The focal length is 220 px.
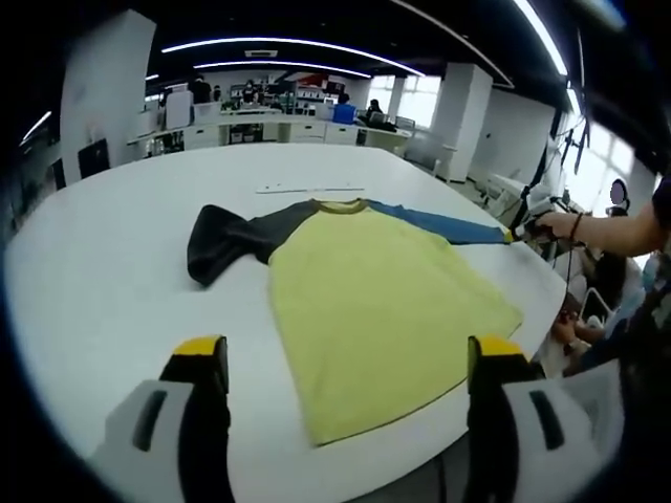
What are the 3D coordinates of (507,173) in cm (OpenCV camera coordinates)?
(341.1, -154.9, 353.9)

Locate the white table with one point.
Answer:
(94, 293)

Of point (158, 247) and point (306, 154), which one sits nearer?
point (158, 247)

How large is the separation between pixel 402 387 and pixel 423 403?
0.104 feet

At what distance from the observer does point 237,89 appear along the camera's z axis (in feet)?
13.361

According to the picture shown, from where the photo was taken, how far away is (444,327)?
0.872 ft

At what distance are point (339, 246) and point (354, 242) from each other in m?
0.031

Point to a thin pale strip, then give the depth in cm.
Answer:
(309, 190), 55.0 cm

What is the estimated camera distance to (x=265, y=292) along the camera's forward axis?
0.274 metres

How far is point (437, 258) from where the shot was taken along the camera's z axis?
388mm

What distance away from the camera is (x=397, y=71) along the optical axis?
14.889ft

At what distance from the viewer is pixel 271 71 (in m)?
4.344

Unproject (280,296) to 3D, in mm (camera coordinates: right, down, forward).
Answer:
(-83, 63, 270)

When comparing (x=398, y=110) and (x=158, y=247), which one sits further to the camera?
(x=398, y=110)

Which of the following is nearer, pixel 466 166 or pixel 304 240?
pixel 304 240

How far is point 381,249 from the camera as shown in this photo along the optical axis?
37.8 centimetres

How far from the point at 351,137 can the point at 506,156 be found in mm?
3558

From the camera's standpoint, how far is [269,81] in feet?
14.732

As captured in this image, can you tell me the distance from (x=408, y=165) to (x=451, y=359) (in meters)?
0.948
